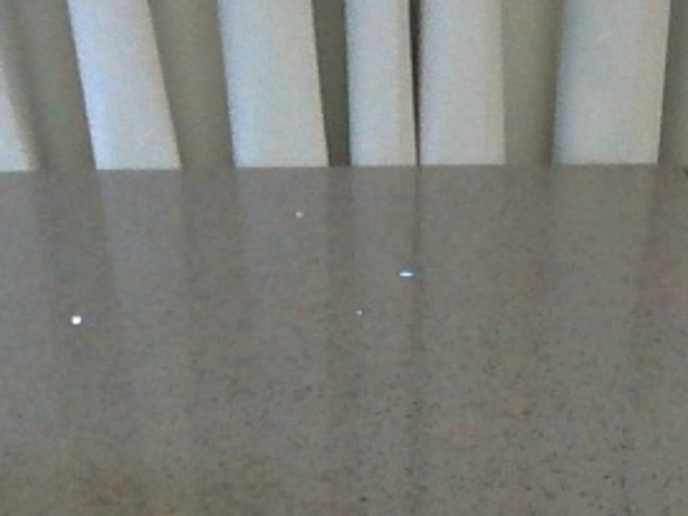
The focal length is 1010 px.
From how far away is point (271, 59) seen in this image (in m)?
0.70

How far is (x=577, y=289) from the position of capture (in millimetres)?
536

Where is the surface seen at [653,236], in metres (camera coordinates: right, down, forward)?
(0.185, -0.012, 0.600)

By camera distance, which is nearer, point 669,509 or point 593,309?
point 669,509

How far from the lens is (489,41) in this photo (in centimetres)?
69.4

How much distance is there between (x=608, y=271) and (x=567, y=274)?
0.076 feet

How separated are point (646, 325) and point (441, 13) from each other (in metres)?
0.28

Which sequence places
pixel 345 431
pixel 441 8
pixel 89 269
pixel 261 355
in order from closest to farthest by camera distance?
1. pixel 345 431
2. pixel 261 355
3. pixel 89 269
4. pixel 441 8

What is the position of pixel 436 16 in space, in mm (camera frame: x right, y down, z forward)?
(61, -157, 684)

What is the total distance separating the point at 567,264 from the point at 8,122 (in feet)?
1.35

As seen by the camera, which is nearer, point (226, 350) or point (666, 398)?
point (666, 398)

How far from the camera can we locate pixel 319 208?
650 mm

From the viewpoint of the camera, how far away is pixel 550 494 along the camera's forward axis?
0.37 metres

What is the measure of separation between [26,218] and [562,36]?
0.38 metres

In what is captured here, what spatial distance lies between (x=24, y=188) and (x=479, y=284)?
1.102 ft

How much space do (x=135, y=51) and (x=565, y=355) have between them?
0.39 meters

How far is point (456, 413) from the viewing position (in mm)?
422

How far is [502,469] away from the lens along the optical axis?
38.3 centimetres

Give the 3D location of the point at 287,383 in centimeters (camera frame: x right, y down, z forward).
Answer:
(-2.5, 5.7, 45.3)

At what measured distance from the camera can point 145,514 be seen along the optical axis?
1.201 feet

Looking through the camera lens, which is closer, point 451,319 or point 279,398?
point 279,398

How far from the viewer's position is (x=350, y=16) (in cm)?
69.4

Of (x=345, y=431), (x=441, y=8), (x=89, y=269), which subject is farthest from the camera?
(x=441, y=8)
